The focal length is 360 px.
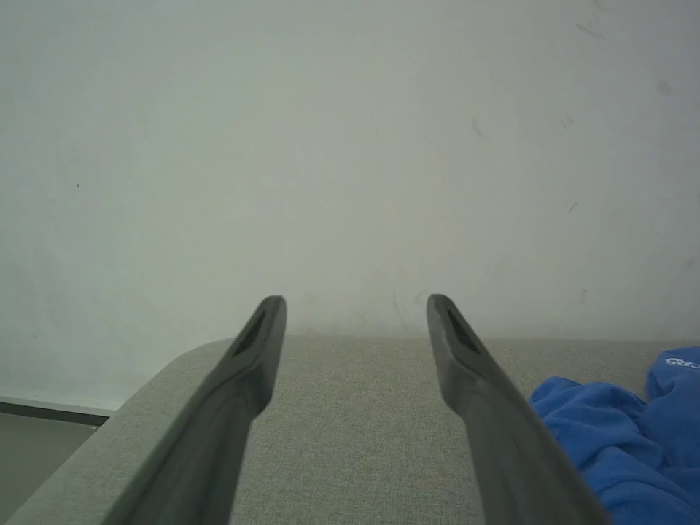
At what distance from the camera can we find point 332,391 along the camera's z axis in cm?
37.1

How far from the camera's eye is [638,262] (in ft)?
1.498

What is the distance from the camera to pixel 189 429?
0.208 feet

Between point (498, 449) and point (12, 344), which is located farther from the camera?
point (12, 344)

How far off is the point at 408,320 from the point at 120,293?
54.0 cm

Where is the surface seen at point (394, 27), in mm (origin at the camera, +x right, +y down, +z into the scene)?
(51, -268, 394)

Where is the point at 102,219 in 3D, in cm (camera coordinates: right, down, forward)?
(-42.0, -7.4, 61.8)

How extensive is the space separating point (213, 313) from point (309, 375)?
1.107 feet

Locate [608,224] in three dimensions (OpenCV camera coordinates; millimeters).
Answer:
(337, -50, 443)

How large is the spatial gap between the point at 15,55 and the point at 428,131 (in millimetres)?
614

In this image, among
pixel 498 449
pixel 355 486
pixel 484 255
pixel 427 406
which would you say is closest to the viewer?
pixel 498 449

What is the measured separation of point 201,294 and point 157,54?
15.05 inches

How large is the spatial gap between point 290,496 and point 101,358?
726 mm

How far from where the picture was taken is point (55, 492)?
320mm

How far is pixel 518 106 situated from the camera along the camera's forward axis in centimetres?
40.1

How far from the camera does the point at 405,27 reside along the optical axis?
39.2 centimetres

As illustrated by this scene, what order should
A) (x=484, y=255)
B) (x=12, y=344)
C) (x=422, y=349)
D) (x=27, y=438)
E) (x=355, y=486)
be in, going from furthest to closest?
(x=27, y=438) > (x=12, y=344) > (x=484, y=255) > (x=422, y=349) > (x=355, y=486)

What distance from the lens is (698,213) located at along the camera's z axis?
16.21 inches

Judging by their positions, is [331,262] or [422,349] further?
[331,262]

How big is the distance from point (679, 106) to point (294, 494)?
55.0cm

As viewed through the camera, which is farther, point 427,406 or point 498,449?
point 427,406

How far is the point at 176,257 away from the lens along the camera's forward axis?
62.4 centimetres

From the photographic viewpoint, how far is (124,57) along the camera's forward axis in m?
0.481
